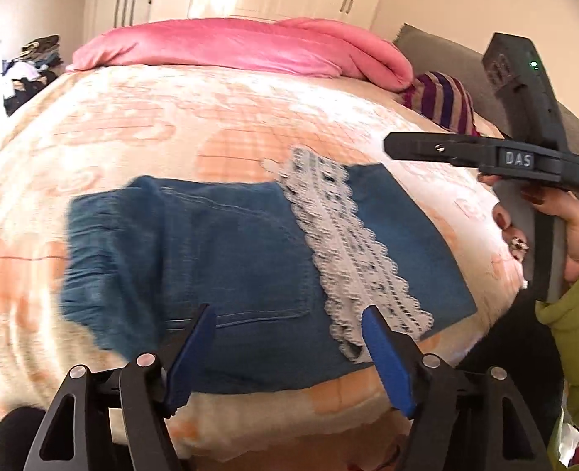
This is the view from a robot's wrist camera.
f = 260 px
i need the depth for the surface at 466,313 20.7 centimeters
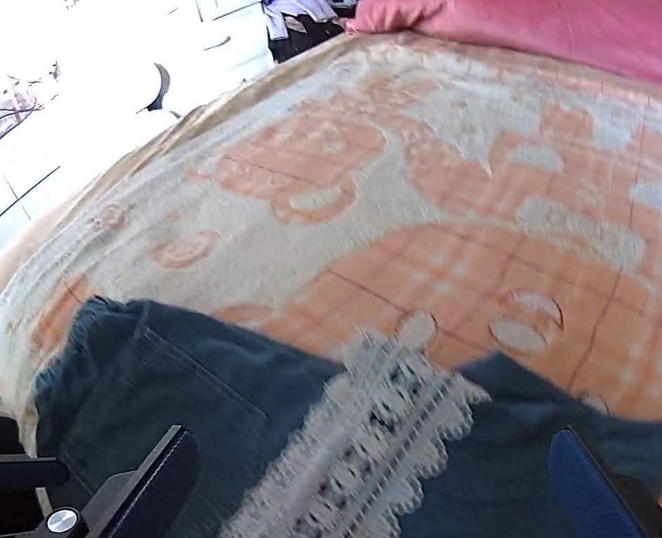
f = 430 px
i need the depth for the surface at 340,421 19.0 centimeters
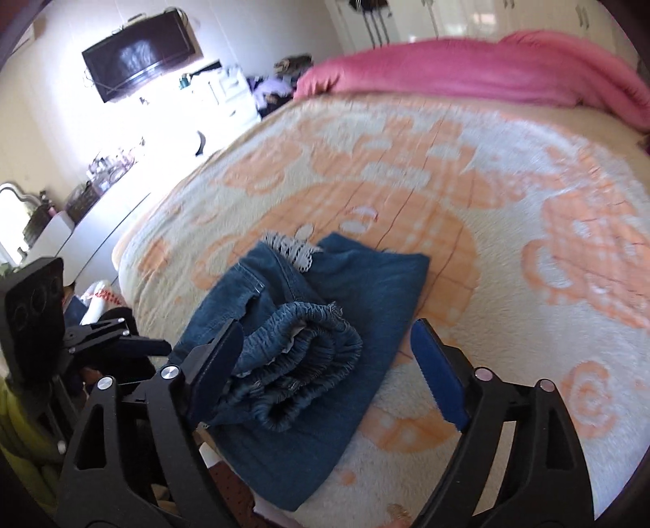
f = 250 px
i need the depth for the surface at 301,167 43.4 centimeters
